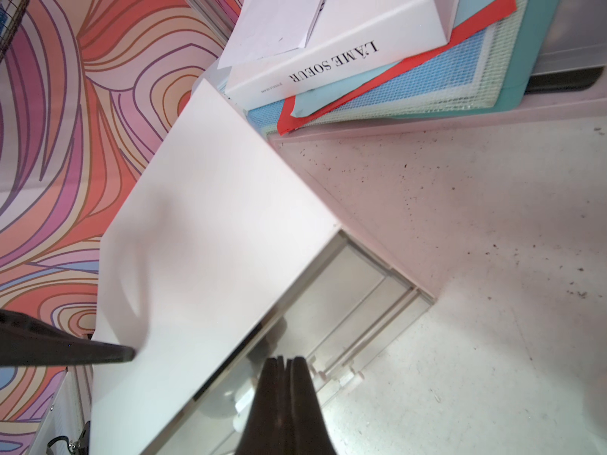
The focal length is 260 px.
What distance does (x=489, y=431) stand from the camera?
0.494 feet

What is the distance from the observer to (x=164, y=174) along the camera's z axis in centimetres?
17.1

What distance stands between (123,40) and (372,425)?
668mm

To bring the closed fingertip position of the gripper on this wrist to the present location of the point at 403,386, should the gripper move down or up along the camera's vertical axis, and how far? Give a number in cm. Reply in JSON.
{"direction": "down", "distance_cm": 5.2}

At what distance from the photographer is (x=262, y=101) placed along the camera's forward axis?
336mm

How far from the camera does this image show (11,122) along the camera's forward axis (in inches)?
15.29

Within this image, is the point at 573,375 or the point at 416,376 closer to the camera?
the point at 573,375

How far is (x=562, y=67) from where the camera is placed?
161mm

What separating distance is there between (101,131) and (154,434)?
55.8cm

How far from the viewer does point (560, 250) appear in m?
0.16

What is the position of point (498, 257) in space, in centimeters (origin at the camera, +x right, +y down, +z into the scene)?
(12.6, 1.8, 17.2)

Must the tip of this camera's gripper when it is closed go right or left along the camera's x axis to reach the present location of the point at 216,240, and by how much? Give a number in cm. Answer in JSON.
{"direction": "left", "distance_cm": 3.4}

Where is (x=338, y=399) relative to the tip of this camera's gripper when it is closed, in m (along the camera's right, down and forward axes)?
(0.031, 0.074, 0.105)

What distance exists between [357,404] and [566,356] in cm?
12.6

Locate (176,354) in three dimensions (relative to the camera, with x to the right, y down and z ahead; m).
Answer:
(-0.053, 0.049, 0.103)

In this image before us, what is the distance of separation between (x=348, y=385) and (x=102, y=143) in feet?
1.88

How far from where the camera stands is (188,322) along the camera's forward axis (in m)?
0.10

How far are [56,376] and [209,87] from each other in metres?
0.69

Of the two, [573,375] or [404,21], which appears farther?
[404,21]

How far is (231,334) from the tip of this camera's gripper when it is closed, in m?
0.03

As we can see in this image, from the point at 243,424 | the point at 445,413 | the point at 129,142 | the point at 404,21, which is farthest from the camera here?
the point at 129,142

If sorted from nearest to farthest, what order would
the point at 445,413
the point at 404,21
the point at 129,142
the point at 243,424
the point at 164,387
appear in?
the point at 164,387, the point at 243,424, the point at 445,413, the point at 404,21, the point at 129,142

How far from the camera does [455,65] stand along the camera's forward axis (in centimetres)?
19.0

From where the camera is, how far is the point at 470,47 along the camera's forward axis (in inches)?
7.38

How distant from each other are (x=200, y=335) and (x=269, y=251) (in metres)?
0.04

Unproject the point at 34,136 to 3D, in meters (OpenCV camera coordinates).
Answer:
(-0.461, -0.145, 0.410)

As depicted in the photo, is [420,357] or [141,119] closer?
[420,357]
